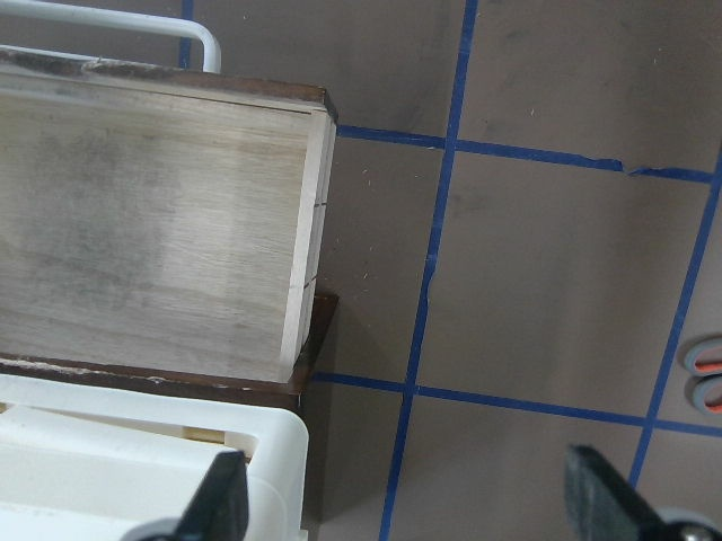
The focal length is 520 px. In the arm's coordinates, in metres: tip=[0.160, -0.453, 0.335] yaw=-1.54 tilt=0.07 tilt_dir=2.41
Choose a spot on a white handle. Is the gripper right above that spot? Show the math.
White handle: at (199, 30)
Going straight down, the gripper lands at: (396, 276)
Error right in the image ≈ -0.118 m
Error up in the image ≈ 0.181 m
Image right, in the arm's axes = (cos(yaw), sin(yaw)) = (cos(-1.54), sin(-1.54)) = (0.031, -1.000)
Image up, in the arm's axes = (-sin(yaw), cos(yaw)) = (1.000, 0.031)
Move = error right * image right + error up * image up = -0.118 * (0.031, -1.000) + 0.181 * (1.000, 0.031) = (0.177, 0.124) m
Goal = tip + move = (0.160, -0.453) + (0.177, 0.124) = (0.337, -0.329) m
Distance to move = sqrt(0.177^2 + 0.124^2) = 0.216 m
Lined up (within 0.02 m)? 0.216 >= 0.02, so no
